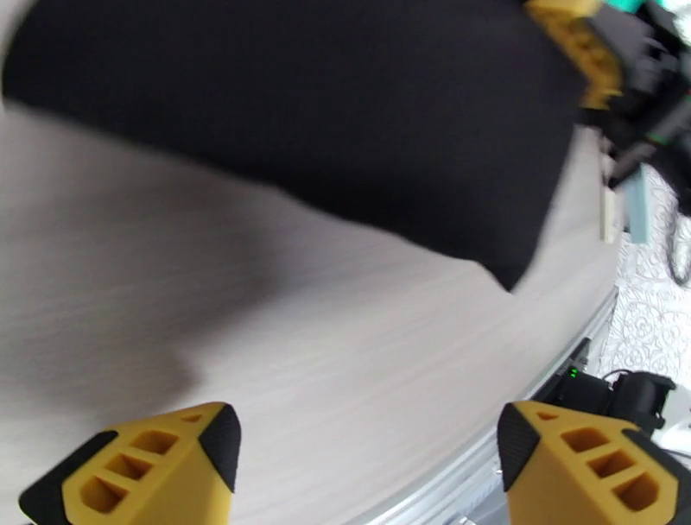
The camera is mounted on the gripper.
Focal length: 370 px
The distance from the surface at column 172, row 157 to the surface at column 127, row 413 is 7.8 cm.
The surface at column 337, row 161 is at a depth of 11.2 cm.
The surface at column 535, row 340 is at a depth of 27.6 cm.
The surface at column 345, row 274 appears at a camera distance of 13.1 cm.
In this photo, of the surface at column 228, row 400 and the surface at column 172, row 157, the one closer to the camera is the surface at column 172, row 157.
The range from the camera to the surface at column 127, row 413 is 8.5 cm.
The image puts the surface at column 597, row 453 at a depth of 5.5 cm.
